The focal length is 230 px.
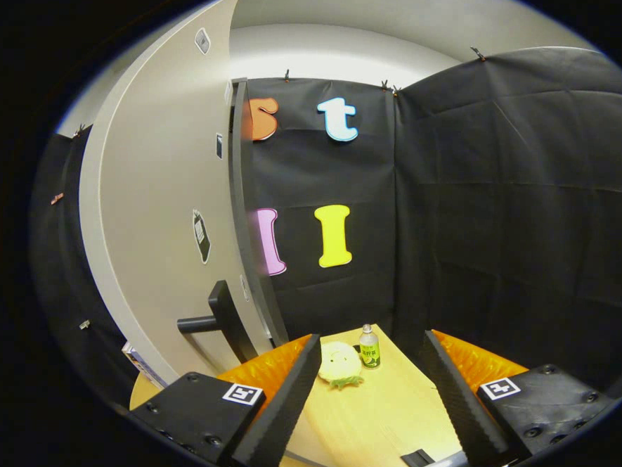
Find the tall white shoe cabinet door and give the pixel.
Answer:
(159, 213)

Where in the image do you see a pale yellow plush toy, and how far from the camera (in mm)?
[340, 365], 588 mm

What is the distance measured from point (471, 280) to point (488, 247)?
0.17m

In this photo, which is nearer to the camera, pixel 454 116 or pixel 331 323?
pixel 454 116

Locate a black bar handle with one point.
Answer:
[212,322]

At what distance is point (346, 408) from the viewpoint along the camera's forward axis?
1.542 ft

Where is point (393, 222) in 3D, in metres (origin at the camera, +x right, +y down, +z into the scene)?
(0.406, -0.065, 1.085)

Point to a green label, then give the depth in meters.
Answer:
(370, 352), 0.612 meters

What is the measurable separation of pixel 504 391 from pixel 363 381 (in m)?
0.71

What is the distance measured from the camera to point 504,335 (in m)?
0.53

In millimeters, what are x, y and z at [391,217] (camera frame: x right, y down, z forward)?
(388, -92, 1077)

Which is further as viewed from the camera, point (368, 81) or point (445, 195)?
point (368, 81)

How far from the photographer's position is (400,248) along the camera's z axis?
1.08 metres

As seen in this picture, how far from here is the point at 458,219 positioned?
0.74 m

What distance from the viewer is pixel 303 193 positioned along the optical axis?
96.2cm

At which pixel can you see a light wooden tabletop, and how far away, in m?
(370, 410), 0.446 m

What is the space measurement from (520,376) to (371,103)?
1269 millimetres

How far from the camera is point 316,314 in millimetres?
1040

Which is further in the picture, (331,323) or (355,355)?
(331,323)

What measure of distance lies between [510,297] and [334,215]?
2.624ft

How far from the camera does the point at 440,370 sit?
0.289 ft

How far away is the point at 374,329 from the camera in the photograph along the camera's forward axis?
2.785 feet
